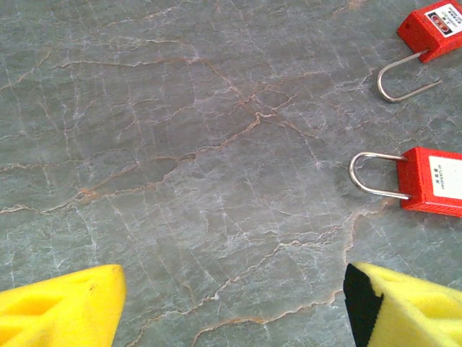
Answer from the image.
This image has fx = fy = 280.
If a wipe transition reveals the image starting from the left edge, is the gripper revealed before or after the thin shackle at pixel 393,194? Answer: before
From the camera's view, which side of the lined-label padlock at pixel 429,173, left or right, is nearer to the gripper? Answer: left
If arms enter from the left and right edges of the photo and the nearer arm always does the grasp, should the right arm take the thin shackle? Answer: yes
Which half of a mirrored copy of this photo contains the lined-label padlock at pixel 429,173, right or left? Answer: left
